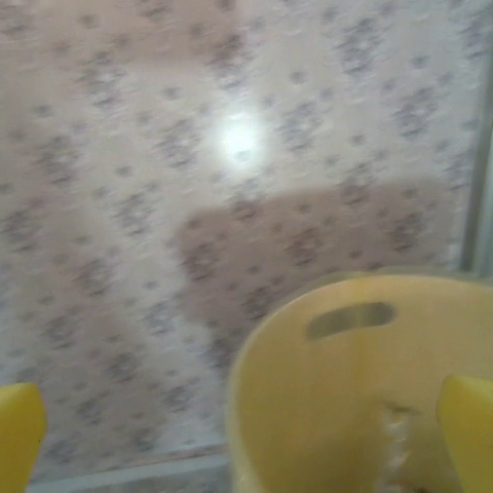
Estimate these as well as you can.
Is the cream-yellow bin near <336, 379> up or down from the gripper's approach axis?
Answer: You'd move down.
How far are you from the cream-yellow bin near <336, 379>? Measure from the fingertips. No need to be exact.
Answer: My estimate: 0.32 m.
